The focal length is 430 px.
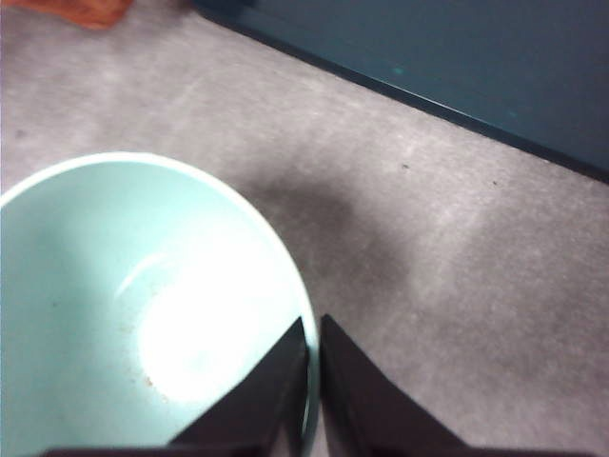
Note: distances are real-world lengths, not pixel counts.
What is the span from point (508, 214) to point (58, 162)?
0.21 meters

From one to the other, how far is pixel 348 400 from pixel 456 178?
0.12 m

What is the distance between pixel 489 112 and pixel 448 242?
0.05 meters

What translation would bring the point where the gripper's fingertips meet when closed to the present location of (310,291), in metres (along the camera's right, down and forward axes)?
(-0.002, -0.004, 0.049)

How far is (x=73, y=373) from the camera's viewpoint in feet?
0.50

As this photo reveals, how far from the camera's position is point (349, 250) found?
172 mm

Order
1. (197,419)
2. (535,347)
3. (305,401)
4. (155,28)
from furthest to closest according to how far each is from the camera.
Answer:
(155,28), (535,347), (305,401), (197,419)

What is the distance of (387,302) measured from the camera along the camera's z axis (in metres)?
0.16

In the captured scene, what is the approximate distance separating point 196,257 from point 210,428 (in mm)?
96

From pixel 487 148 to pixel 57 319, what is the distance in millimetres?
170

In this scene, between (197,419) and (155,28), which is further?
(155,28)

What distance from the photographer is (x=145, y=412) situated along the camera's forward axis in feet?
0.51

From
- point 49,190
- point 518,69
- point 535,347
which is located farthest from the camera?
point 518,69

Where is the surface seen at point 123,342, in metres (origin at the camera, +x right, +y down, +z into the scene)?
(-0.071, 0.043, 0.162)

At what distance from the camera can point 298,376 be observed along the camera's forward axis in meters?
0.09

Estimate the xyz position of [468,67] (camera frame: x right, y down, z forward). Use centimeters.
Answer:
(6.4, -6.5, 17.5)

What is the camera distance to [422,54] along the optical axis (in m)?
0.18

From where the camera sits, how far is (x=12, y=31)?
0.803 ft

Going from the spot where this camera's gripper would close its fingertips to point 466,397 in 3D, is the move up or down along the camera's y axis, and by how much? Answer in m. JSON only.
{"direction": "down", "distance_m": 0.030}

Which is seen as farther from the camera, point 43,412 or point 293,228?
point 293,228

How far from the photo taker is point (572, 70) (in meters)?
0.17

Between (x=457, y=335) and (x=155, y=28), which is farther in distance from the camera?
(x=155, y=28)

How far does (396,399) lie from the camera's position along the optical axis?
0.08 meters

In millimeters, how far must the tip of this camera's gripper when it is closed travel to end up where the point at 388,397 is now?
46

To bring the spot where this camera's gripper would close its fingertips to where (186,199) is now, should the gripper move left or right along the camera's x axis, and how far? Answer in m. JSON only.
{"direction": "left", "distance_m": 0.041}

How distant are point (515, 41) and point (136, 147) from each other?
6.81 inches

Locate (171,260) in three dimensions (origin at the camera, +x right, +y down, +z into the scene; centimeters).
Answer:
(-5.3, 1.3, 16.3)
